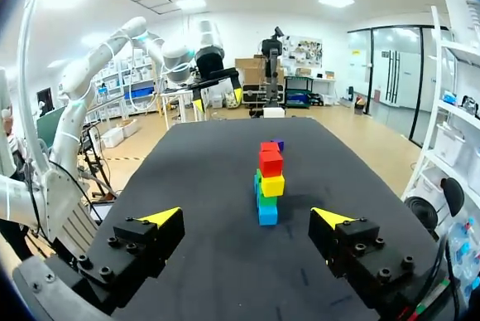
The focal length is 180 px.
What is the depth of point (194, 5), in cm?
272.7
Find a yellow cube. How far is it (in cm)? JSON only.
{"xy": [272, 186], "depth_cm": 26.2}
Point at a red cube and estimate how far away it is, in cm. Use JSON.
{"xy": [270, 159], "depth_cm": 25.7}
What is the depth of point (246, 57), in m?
3.877
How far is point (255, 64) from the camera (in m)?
3.698
